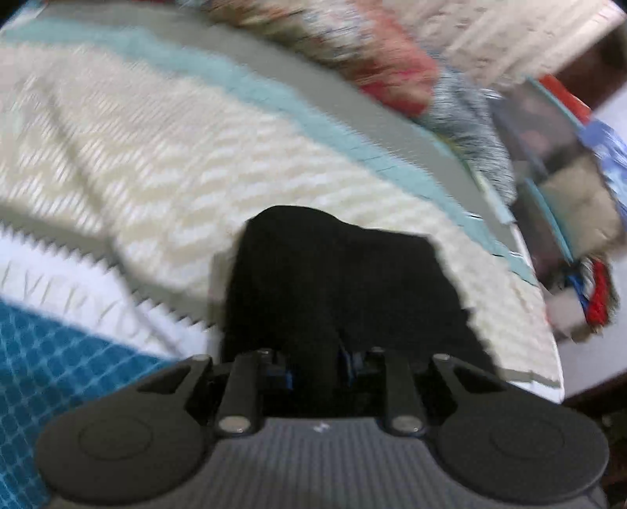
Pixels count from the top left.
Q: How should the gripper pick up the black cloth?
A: Pinch a raised fold and lift gently
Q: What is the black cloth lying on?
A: The cream patterned bedspread
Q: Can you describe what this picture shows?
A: A black gripper reaches toward a dark piece of cloth on a bed with a cream patterned cover, with colourful fabrics along the far edge and plastic containers off to the right.
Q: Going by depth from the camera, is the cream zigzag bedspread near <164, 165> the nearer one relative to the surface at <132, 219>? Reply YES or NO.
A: NO
